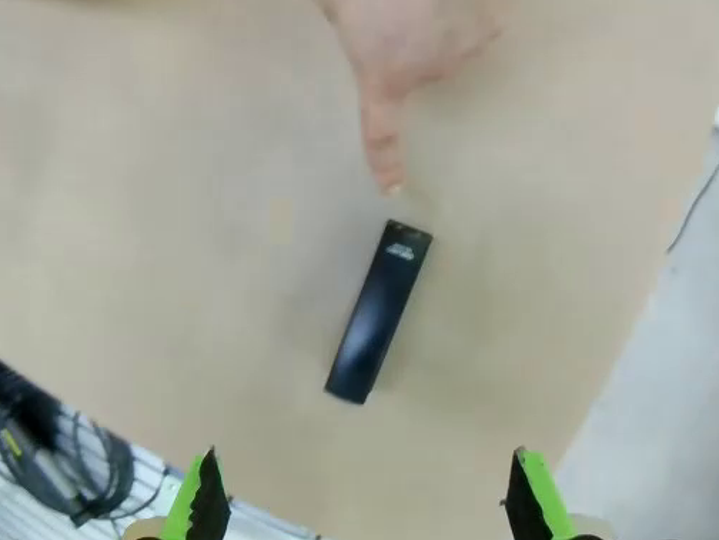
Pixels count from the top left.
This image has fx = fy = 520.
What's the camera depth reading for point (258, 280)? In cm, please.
36.7 centimetres
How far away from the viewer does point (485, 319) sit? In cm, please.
35.0 centimetres
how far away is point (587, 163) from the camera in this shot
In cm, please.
32.9 centimetres
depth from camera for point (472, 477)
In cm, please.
36.5 centimetres
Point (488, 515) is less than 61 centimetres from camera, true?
Yes
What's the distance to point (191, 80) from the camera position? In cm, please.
35.6 centimetres
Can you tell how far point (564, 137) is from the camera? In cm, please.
32.9 centimetres
